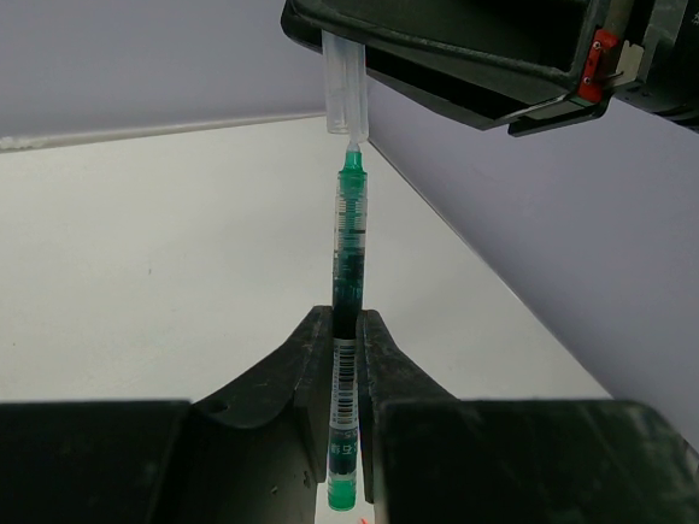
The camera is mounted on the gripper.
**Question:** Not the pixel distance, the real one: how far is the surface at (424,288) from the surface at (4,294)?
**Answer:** 460 millimeters

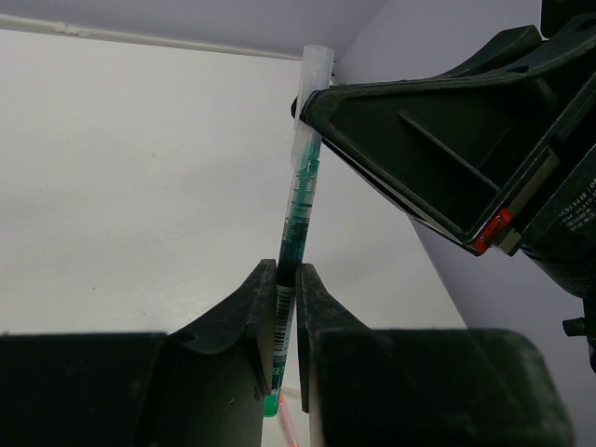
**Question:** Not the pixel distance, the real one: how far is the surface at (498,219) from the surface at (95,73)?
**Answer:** 530 millimeters

